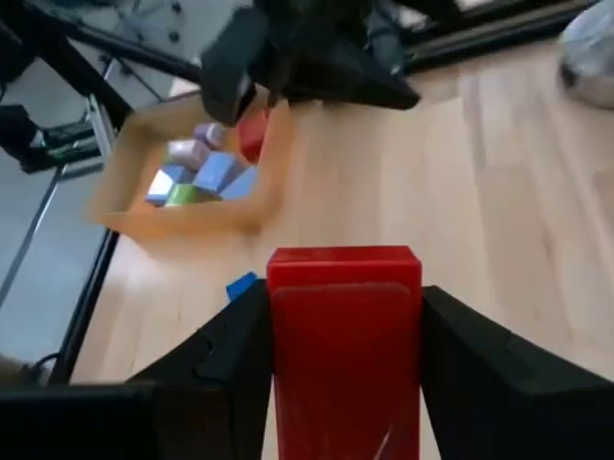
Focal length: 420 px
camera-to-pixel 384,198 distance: 44.1 cm
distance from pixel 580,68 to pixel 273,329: 43.5 cm
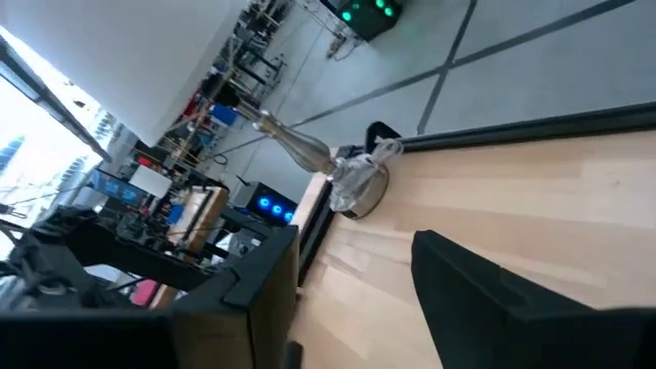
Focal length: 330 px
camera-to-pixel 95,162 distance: 456.9 cm
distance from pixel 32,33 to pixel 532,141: 58.5 cm
